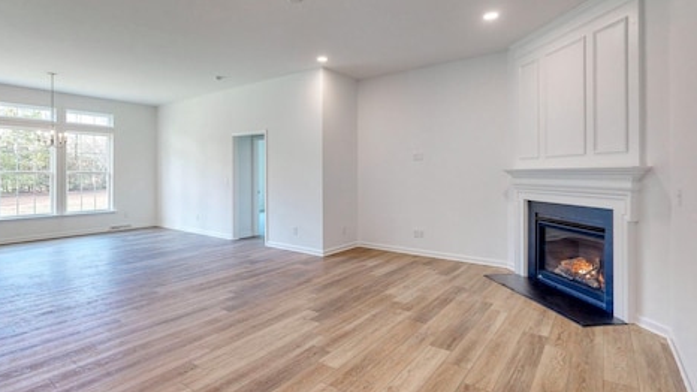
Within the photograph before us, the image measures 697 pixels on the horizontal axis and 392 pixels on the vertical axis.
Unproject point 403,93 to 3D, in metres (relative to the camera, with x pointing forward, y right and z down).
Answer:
(5.36, 0.84, -1.62)

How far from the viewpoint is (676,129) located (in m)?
2.45

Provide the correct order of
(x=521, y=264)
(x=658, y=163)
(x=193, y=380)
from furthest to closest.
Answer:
(x=521, y=264)
(x=658, y=163)
(x=193, y=380)

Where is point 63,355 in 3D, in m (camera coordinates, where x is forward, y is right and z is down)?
(2.50, -2.01, 1.11)

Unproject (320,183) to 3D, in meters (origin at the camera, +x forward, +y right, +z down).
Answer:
(5.30, -0.43, -0.22)

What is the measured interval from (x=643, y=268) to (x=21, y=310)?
547cm

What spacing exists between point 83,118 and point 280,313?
6772 millimetres

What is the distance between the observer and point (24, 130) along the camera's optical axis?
20.6 feet

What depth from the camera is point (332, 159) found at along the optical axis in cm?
543

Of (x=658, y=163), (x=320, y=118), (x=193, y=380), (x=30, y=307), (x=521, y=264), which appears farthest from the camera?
(x=320, y=118)

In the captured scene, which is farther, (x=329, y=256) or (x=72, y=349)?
(x=329, y=256)

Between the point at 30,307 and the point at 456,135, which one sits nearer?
the point at 30,307

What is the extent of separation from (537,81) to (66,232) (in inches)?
338

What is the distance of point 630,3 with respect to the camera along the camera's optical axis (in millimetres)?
2850

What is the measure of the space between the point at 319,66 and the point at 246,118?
6.20ft

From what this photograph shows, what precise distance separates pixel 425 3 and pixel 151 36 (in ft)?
10.1

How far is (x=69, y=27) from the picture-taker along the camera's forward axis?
11.7 feet

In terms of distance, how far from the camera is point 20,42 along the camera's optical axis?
3.99 m

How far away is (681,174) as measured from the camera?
7.78ft

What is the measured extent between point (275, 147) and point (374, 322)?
12.0ft

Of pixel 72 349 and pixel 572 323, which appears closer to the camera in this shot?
pixel 72 349

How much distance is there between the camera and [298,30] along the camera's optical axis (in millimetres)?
3741

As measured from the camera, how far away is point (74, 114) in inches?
271
